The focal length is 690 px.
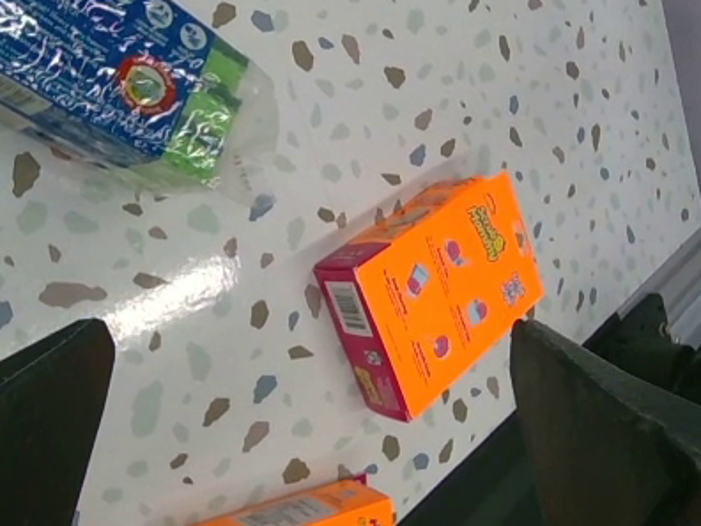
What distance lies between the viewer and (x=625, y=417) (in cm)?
9.2

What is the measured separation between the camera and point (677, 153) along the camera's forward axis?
2.419ft

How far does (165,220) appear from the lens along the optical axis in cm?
35.5

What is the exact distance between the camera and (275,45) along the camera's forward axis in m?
0.396

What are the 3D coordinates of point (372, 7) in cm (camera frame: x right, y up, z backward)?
(1.5, 16.8, -44.4)

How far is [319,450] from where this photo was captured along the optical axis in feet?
1.397

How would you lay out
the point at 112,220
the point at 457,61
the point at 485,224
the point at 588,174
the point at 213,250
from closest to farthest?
the point at 112,220
the point at 213,250
the point at 485,224
the point at 457,61
the point at 588,174

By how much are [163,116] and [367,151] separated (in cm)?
19.2

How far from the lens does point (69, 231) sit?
32.4 cm

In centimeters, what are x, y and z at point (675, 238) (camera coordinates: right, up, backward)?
(34.7, 2.7, -73.5)

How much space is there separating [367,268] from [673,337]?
455 millimetres

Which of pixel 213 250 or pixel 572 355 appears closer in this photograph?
pixel 572 355

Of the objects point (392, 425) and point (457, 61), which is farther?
point (457, 61)

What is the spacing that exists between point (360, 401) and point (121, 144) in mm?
243

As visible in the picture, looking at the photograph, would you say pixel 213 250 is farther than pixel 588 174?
No

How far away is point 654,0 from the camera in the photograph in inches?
27.60

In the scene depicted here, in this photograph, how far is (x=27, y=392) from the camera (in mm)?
109

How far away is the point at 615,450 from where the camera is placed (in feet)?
0.311

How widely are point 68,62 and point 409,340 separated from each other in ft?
0.808

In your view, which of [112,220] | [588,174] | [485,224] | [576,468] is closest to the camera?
[576,468]

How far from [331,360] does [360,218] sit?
9.1 cm

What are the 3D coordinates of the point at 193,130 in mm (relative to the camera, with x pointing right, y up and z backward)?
(-65, 55, -283)

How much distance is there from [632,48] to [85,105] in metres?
0.586
